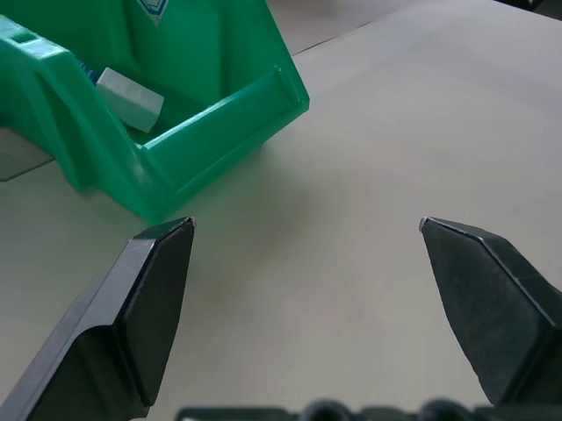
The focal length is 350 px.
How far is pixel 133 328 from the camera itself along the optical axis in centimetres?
6.3

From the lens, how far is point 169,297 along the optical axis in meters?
0.081

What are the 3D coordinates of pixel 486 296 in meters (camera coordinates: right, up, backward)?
(0.045, -0.019, -0.074)

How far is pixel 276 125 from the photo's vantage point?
185mm

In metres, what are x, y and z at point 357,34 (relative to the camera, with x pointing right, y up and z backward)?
(0.082, 0.190, -0.366)

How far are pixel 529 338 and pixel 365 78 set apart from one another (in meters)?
0.279

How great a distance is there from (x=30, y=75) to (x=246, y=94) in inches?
3.50

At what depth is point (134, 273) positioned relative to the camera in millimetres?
68

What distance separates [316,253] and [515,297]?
0.368ft

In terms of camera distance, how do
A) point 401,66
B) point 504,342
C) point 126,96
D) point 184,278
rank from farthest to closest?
point 401,66, point 126,96, point 184,278, point 504,342

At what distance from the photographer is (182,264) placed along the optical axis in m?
0.093

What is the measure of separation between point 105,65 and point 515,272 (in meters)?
0.272

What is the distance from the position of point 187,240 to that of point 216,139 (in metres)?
0.074

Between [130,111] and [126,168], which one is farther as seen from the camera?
[130,111]

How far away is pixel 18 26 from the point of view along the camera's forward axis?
0.417 ft

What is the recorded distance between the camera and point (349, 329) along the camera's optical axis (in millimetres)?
149

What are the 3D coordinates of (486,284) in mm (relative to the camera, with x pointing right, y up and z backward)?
(45, -16, -75)

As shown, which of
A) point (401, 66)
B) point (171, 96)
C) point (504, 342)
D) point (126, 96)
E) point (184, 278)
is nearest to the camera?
point (504, 342)

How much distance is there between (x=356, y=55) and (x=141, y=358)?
33.4 centimetres

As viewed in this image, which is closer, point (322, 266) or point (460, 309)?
point (460, 309)

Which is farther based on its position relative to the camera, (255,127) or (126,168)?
(255,127)

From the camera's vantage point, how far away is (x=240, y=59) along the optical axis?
0.648 ft

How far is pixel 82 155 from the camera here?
0.506 feet
